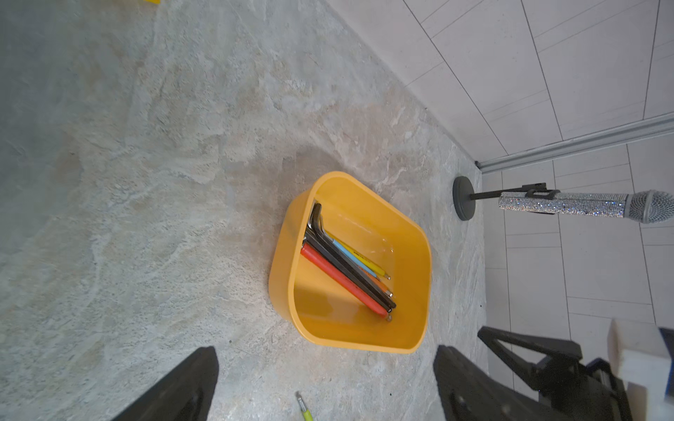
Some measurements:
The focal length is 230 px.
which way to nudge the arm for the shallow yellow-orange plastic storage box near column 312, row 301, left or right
Left.

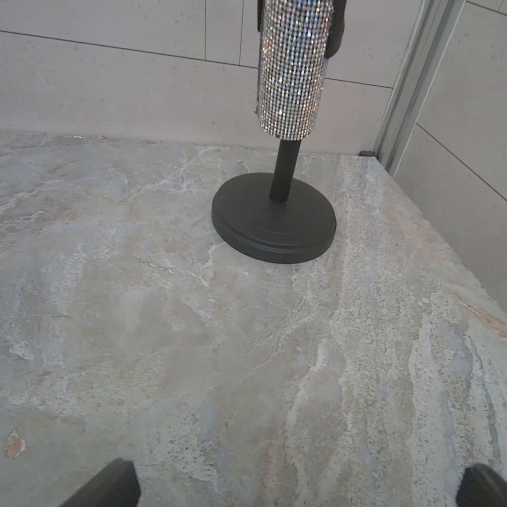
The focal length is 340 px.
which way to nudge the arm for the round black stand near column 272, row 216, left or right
Left.

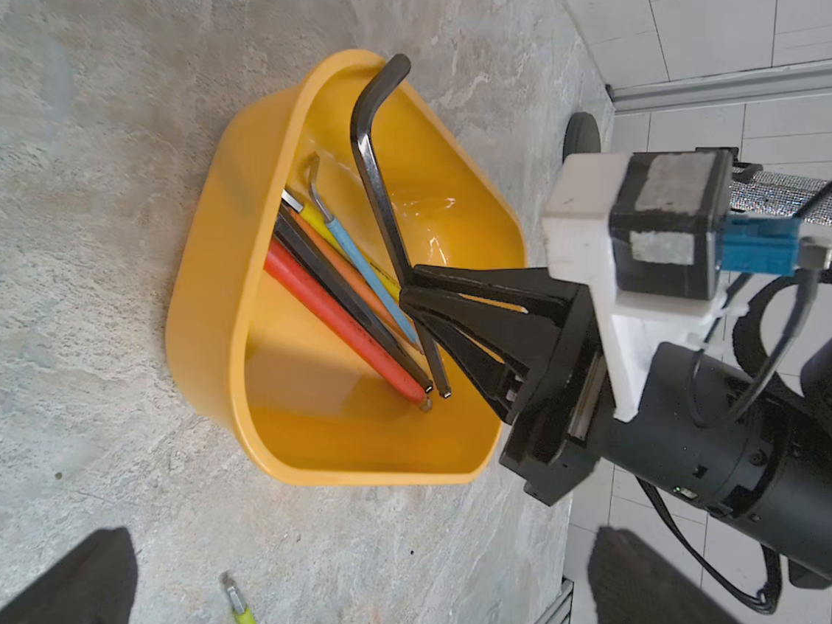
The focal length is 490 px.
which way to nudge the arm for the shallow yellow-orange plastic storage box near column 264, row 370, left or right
Left.

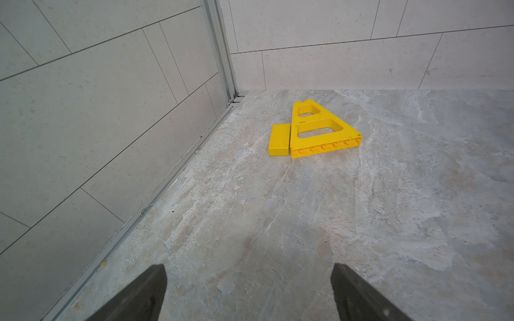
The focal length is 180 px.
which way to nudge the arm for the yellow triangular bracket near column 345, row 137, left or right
Right.

